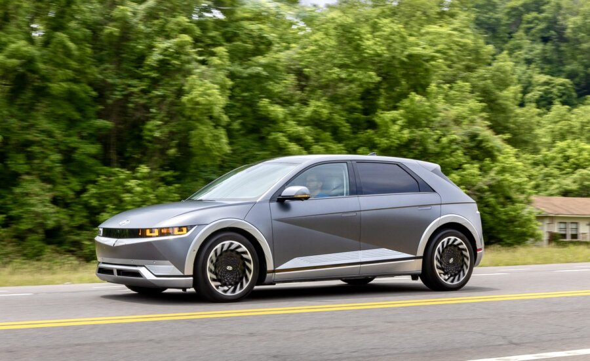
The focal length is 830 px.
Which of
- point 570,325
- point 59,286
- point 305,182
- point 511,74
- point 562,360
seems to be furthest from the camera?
point 511,74

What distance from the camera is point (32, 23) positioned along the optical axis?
68.9 ft

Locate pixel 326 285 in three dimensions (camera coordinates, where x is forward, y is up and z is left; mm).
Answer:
(11461, -1457, -431)

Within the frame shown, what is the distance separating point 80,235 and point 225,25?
25.4 ft

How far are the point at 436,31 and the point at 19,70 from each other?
1790cm

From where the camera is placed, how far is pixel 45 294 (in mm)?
10148

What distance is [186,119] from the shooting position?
21953 millimetres

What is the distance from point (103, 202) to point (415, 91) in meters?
12.5

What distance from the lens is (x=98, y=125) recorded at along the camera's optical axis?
21562mm

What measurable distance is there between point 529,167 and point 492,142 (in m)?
11.9

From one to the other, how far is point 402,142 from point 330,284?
15.8 m

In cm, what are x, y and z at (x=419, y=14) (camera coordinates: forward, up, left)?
(3728, 749, -563)

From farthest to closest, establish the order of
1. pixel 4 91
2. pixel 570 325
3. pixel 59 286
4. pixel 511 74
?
pixel 511 74 → pixel 4 91 → pixel 59 286 → pixel 570 325

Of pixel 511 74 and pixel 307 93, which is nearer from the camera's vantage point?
pixel 307 93

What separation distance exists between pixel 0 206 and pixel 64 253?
197cm

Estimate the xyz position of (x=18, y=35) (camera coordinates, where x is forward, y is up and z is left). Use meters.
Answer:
(20.11, 3.53, 6.73)

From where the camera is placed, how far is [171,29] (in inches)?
898

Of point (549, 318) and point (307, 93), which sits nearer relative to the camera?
point (549, 318)

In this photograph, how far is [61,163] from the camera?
21219mm

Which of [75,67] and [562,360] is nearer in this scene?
[562,360]

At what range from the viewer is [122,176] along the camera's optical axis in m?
21.6

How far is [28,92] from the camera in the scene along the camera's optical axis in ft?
67.8

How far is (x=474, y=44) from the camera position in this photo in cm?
4038
